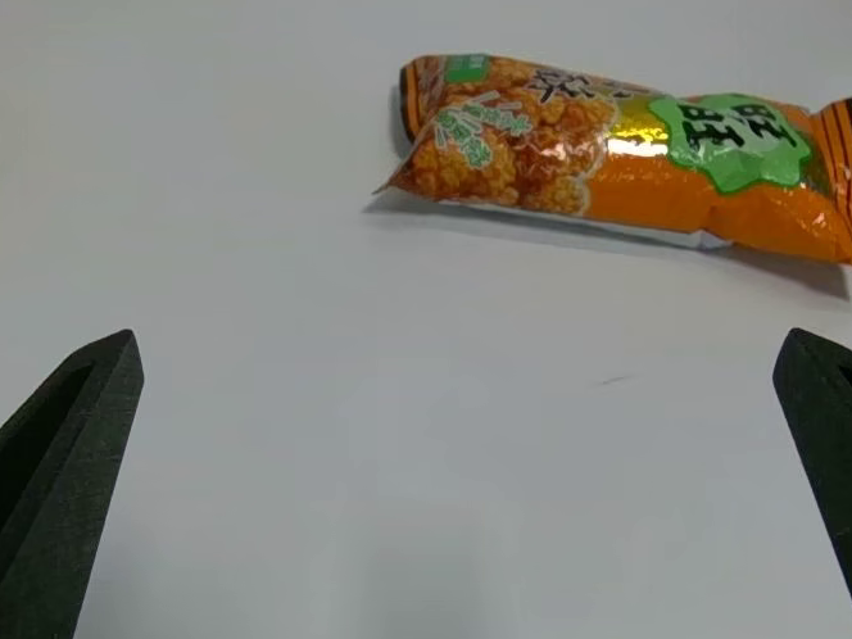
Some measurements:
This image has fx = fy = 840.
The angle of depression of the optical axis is 47°.
